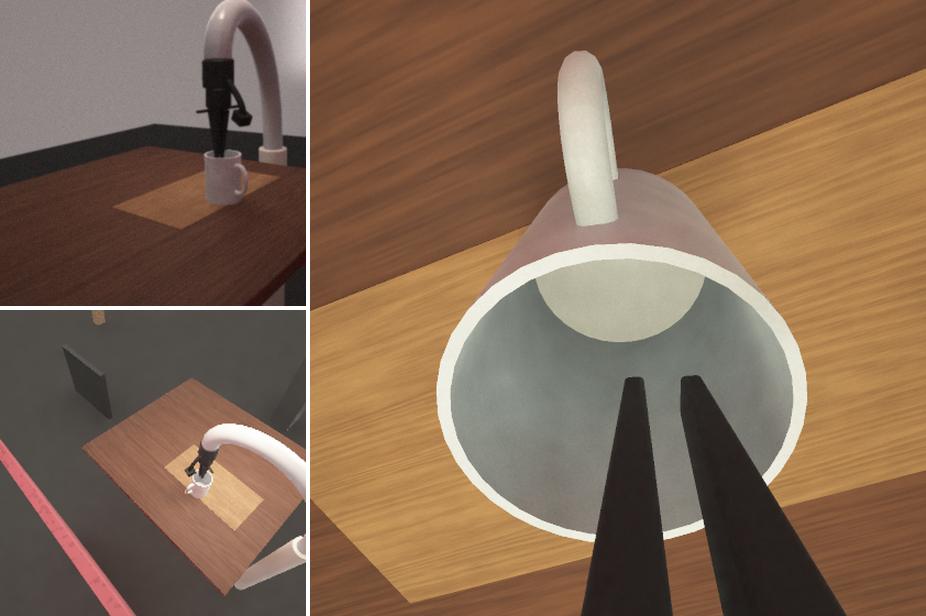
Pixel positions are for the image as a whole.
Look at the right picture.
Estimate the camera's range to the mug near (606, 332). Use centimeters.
around 21 centimeters
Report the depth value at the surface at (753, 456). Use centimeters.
around 11 centimeters
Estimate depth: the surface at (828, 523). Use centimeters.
around 27 centimeters
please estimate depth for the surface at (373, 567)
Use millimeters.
around 290 millimeters
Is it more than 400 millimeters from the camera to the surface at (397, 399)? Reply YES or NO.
NO
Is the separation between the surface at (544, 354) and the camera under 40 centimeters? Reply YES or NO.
YES
